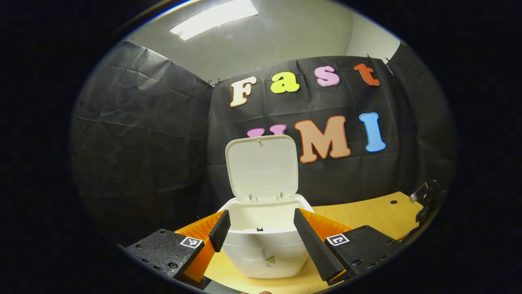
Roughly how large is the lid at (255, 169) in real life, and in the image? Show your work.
True size ≈ 19.4 cm
Edge pixels: (228, 173), (297, 165)
Size in the image = √((297 - 228)² + (173 - 165)²) = 69 px
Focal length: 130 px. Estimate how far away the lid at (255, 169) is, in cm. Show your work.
Distance from the camera = focal length · true size / size in the image = 130 · 19.4 / 69 = 36.6 cm
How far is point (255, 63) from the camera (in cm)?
137.2
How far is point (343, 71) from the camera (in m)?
0.66
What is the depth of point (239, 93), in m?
1.02
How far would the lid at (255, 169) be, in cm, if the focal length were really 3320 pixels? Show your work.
Distance from the camera = focal length · true size / size in the image = 3320 · 19.4 / 69 = 933.4 cm
